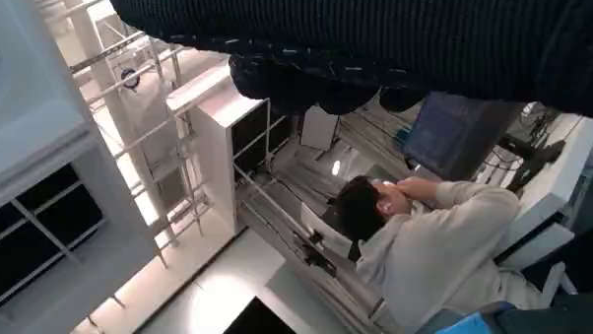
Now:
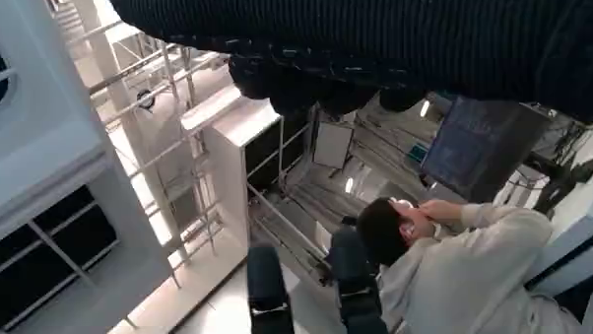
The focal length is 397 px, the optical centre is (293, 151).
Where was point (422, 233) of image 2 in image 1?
[398, 210]
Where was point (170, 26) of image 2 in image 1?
on the gripper
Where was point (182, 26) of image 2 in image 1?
on the gripper
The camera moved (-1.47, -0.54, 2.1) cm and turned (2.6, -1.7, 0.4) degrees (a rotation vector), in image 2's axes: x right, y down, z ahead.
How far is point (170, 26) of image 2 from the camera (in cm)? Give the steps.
Same point in image 1: it moves with the camera, so can't triangulate
Depth by eye ≈ 8.6 cm
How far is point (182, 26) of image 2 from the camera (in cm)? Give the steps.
Same point in image 1: it moves with the camera, so can't triangulate
Depth by eye ≈ 8.5 cm
